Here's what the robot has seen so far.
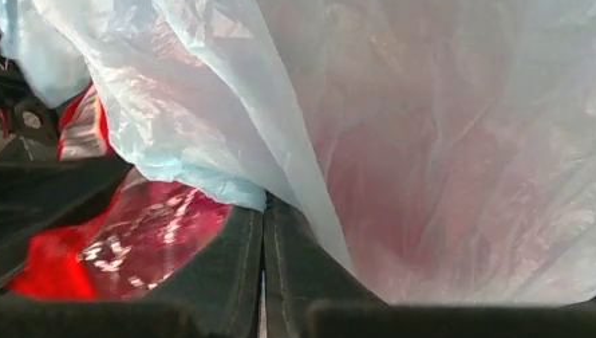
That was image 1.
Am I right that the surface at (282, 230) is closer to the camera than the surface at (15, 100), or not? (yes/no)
Yes
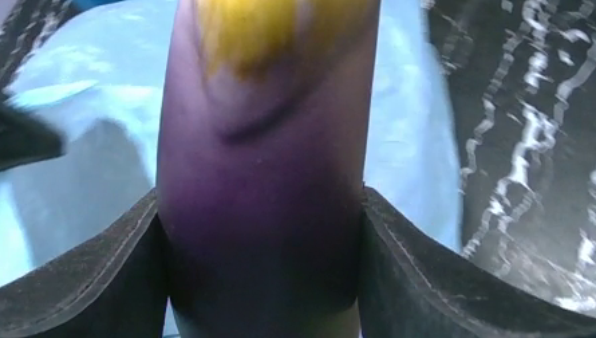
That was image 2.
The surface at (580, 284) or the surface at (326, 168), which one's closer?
The surface at (326, 168)
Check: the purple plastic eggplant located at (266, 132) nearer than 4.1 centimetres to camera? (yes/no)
No
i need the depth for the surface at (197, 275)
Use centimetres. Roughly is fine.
10 centimetres
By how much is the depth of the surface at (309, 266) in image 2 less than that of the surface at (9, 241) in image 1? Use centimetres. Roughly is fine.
9 centimetres
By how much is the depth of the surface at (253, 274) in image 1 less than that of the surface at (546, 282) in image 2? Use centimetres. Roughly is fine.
32 centimetres
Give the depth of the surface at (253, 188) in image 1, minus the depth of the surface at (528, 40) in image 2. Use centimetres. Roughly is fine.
-34 centimetres
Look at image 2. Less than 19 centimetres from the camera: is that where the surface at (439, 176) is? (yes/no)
No
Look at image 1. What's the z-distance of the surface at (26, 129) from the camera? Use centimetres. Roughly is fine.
55 centimetres
